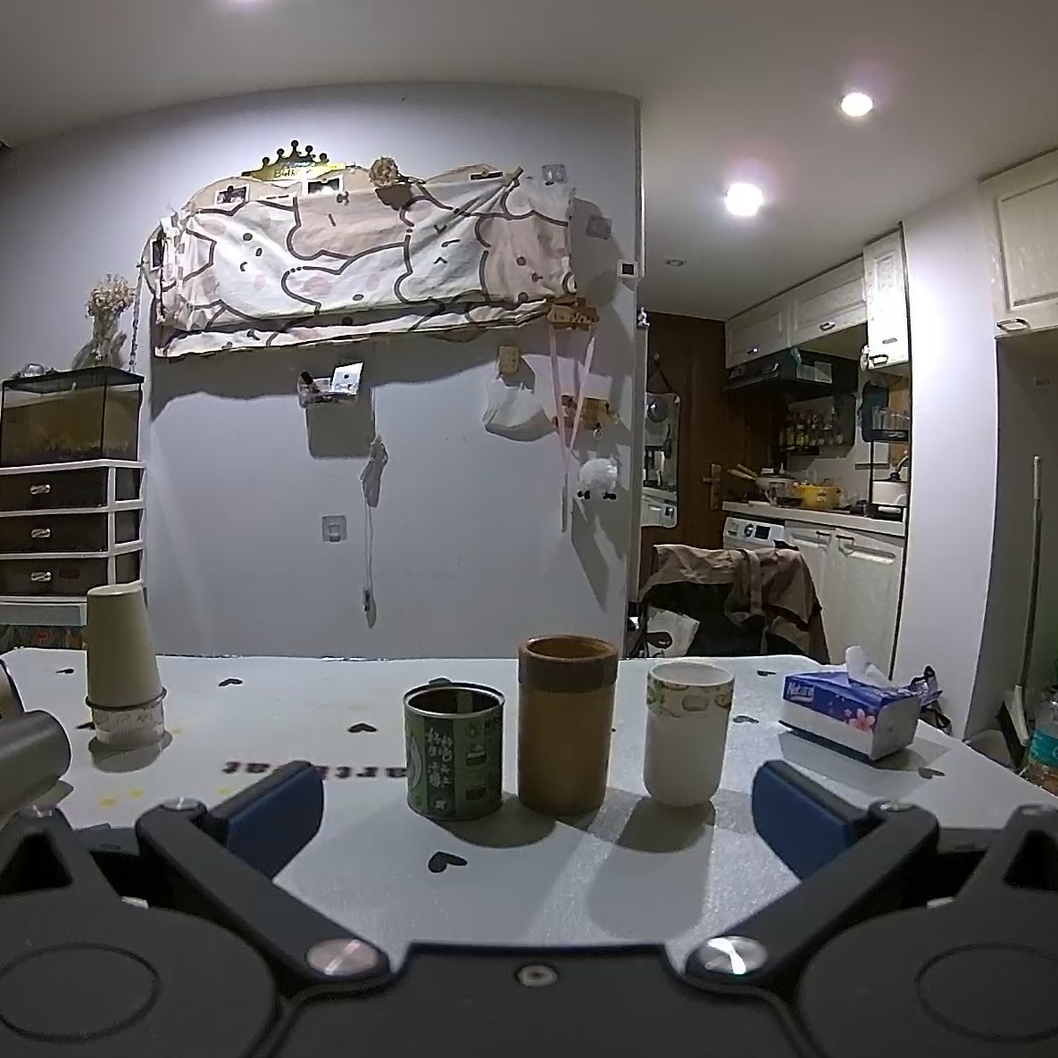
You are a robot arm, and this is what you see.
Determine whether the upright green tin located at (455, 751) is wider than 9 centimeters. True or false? false
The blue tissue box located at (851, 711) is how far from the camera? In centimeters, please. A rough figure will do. 55 centimeters or so.
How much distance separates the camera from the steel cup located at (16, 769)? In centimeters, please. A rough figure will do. About 35 centimeters.
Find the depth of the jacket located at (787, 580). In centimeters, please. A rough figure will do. I'd estimate 148 centimeters.
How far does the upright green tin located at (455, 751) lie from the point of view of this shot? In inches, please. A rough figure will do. I'd say 17 inches.
